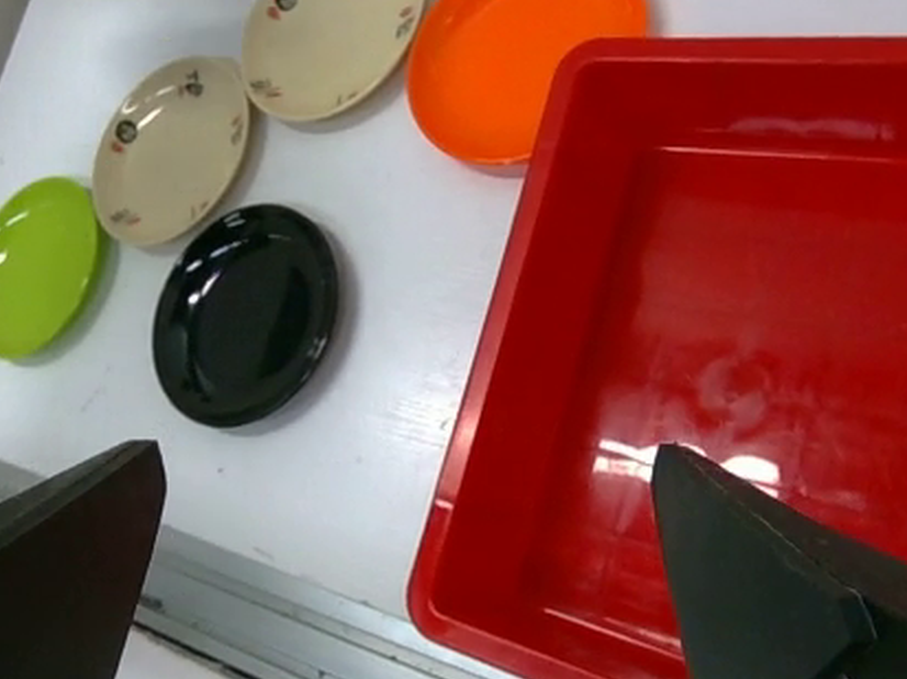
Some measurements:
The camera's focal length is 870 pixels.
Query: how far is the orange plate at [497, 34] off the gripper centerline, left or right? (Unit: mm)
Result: right 40
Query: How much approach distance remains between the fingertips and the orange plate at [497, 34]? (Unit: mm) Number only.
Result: 410
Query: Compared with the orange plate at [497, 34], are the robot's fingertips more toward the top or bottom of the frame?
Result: bottom
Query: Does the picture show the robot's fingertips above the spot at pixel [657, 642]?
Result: yes
